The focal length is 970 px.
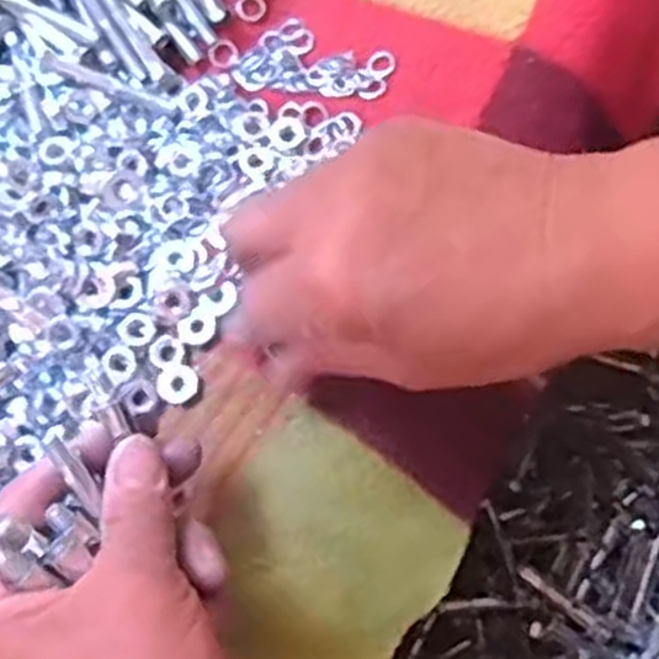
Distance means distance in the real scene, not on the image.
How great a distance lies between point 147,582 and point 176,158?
179 mm

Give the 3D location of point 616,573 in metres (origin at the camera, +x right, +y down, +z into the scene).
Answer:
(0.152, 0.129, 0.517)

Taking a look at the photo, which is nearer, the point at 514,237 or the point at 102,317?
the point at 514,237

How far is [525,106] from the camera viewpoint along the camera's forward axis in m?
0.383

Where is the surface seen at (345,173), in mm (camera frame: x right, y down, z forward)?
(5, -45, 277)

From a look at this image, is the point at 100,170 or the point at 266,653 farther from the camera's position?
the point at 100,170

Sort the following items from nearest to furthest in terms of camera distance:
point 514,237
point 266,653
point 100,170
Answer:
point 514,237
point 266,653
point 100,170

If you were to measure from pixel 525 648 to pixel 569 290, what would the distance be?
1.019 feet

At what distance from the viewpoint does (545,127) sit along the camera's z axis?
386 millimetres

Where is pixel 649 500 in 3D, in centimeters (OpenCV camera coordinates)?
(18.0, 9.6, 54.6)

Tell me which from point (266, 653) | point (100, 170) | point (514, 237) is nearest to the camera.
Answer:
point (514, 237)

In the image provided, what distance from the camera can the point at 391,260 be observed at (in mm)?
265

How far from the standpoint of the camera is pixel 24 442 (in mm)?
367

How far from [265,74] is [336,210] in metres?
0.147

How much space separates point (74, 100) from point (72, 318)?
0.299 feet

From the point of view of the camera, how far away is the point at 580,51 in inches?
15.16

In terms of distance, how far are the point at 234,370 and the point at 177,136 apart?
0.099m

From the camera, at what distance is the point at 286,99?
1.283 ft

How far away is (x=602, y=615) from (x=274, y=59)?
32.8 centimetres

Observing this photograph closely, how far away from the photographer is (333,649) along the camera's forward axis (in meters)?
0.357

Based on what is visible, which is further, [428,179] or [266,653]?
[266,653]

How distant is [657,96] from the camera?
413 mm

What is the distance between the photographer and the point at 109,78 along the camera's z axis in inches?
15.46
